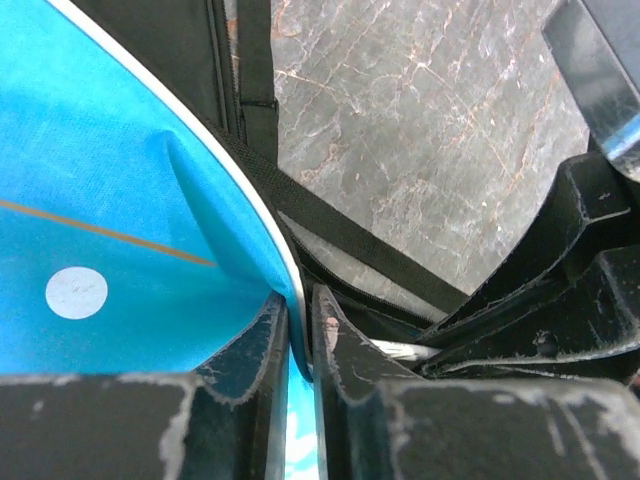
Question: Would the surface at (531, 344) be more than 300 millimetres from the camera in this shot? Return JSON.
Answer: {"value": false}

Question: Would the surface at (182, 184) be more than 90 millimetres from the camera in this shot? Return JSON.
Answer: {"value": true}

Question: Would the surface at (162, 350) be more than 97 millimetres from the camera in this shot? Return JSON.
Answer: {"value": true}

